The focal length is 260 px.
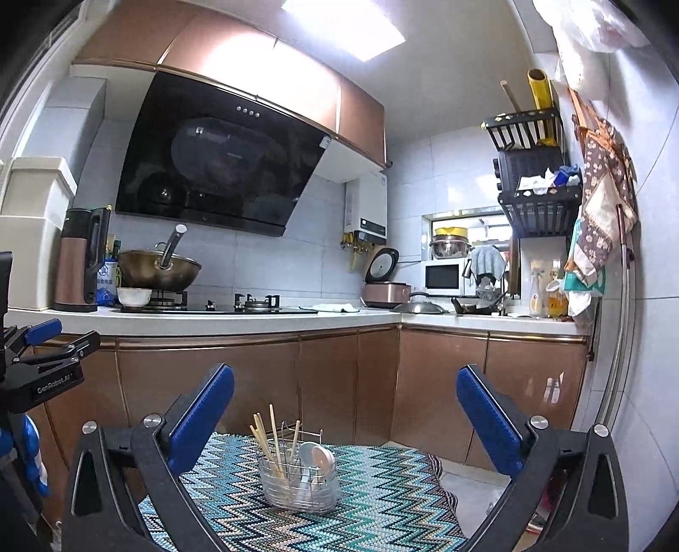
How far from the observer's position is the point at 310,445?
0.412m

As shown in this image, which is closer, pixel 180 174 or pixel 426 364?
pixel 180 174

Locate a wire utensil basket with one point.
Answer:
[299, 484]

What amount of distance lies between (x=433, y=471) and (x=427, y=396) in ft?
2.217

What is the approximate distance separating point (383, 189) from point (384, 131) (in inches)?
19.50

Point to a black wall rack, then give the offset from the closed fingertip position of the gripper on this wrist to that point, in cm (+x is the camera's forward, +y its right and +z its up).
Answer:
(536, 178), offset (67.7, 79.5, 49.7)

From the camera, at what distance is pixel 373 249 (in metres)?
1.897

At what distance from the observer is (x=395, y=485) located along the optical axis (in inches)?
17.63

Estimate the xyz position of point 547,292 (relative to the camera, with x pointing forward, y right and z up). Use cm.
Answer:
(115.4, 113.5, -2.0)

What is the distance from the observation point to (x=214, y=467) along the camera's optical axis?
0.448 m

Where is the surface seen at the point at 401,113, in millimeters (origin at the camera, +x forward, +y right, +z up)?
(1540, 400, 1262)

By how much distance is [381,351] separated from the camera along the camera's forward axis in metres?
1.164

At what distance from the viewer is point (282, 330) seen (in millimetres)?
778

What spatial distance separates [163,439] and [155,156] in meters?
1.074

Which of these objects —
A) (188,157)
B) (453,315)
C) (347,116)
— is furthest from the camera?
(347,116)

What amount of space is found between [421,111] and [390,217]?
87.6 cm

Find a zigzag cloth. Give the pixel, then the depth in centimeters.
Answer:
[373,505], 38.2 centimeters

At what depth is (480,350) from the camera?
979mm

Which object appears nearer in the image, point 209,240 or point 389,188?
point 209,240

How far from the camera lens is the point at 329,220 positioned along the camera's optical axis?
5.547 ft
